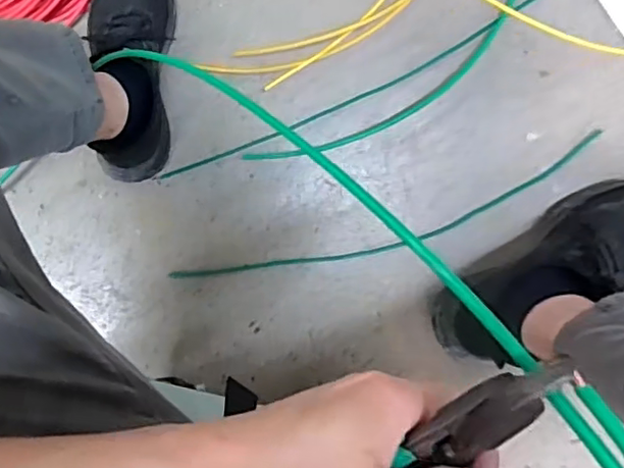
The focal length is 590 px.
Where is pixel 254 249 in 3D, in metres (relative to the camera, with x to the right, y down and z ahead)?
(-0.076, 0.016, 0.743)

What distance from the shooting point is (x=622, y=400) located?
0.530 meters

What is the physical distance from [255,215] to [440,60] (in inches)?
11.53

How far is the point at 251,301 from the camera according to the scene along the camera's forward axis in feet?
2.447

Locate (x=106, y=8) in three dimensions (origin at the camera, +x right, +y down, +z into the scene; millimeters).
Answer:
(-245, -269, 643)

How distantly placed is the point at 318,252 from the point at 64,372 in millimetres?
435

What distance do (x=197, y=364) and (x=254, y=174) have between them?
24.0 centimetres

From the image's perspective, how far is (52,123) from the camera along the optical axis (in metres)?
0.438

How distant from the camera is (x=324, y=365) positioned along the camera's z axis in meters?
0.767

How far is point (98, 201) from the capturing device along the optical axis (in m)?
0.710

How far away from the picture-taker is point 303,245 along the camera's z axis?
0.750m

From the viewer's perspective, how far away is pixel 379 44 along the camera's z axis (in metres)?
0.734

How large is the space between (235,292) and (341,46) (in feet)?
1.068

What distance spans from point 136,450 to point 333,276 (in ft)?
1.687

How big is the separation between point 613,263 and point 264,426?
21.96 inches

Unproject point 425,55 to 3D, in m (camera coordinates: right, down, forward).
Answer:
(0.132, -0.221, 0.740)

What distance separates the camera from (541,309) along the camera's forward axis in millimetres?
650

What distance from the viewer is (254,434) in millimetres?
263
